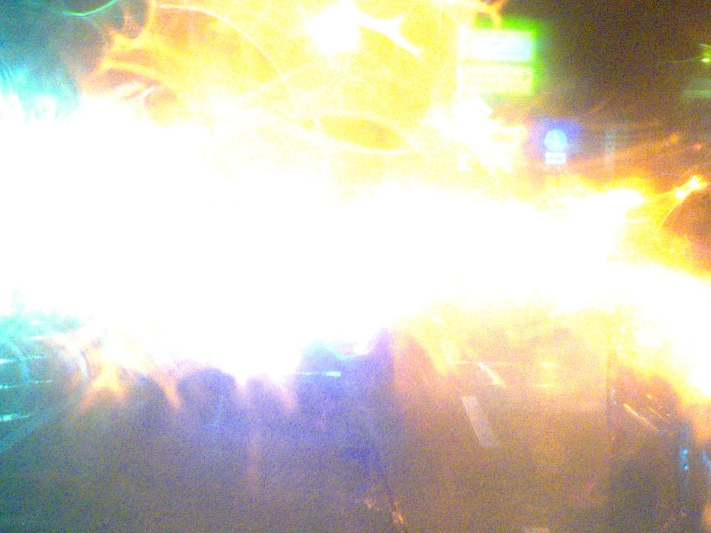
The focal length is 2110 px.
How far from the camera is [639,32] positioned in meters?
61.3

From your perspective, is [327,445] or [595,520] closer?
[595,520]

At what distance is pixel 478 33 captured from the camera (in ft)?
202

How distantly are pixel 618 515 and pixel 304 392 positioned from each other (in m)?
4.73

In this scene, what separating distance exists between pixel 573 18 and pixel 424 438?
48.2 meters

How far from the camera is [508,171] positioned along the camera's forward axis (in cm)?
6185

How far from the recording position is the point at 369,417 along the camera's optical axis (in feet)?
47.3

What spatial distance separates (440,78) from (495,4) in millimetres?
2634

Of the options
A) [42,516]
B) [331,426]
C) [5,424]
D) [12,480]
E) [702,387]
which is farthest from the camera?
[331,426]

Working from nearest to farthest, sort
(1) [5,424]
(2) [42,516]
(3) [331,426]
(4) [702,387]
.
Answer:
(4) [702,387] < (2) [42,516] < (1) [5,424] < (3) [331,426]

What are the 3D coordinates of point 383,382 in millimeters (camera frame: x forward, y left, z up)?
(14444, -191, -785)

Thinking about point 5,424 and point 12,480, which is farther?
point 5,424

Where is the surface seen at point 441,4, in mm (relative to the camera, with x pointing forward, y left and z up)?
(61605, -2521, 7590)

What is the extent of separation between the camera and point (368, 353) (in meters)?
14.4

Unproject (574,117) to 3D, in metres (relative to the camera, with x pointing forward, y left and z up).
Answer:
(57.84, -5.99, 4.05)

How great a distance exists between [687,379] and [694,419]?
0.16 metres

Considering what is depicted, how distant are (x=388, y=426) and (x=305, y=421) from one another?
1.86 ft

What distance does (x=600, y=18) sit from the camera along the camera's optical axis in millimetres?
61447

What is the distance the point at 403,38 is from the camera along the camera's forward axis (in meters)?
61.8

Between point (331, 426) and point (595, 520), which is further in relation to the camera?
point (331, 426)

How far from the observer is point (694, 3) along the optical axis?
200 feet

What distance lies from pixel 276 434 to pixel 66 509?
4.57m

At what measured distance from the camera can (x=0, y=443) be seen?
12.6m
